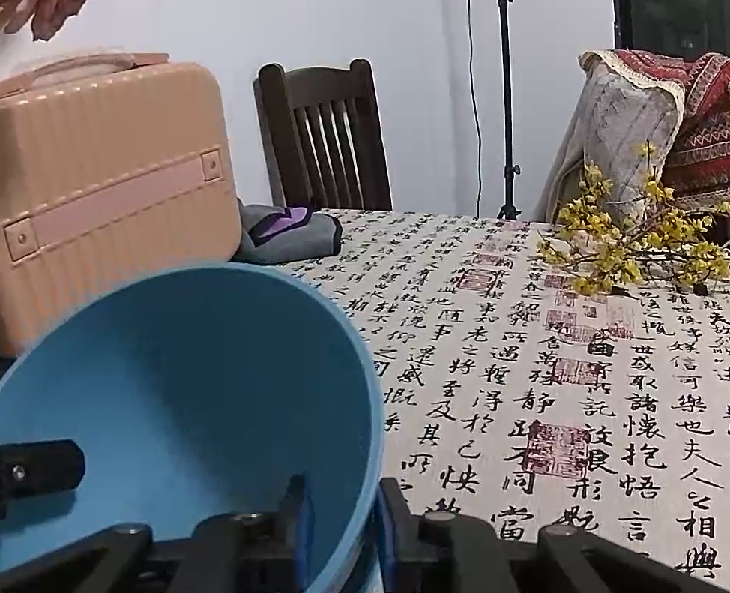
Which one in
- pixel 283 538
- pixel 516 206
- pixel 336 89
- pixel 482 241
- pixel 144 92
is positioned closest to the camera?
pixel 283 538

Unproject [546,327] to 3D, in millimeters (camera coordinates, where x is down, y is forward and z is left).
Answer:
(24, 464, -157)

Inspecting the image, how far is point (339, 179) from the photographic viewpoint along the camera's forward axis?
3.852 ft

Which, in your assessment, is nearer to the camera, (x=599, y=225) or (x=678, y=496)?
(x=678, y=496)

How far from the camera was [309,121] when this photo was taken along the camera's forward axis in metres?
1.063

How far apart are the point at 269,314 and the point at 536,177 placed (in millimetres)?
1836

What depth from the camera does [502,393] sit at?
0.376 metres

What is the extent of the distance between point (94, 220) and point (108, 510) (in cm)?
34.2

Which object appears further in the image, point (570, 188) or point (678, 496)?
point (570, 188)

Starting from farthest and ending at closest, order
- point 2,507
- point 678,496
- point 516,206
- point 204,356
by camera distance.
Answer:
1. point 516,206
2. point 678,496
3. point 204,356
4. point 2,507

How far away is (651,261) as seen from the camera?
605mm

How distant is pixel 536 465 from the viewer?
0.305 meters

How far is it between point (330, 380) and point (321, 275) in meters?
0.440

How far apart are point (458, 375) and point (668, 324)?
0.723ft

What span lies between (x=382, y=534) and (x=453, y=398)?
0.279 meters

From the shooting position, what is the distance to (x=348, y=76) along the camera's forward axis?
1.198m

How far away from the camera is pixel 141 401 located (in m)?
0.202

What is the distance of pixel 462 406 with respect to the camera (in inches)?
14.43

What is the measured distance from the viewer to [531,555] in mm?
85

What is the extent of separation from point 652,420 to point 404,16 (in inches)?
59.93

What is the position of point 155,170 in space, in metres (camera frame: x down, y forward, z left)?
(-0.127, 0.512, 0.203)

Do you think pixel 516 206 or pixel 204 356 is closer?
pixel 204 356

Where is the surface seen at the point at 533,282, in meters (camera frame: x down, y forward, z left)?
(-0.017, 0.558, -0.173)
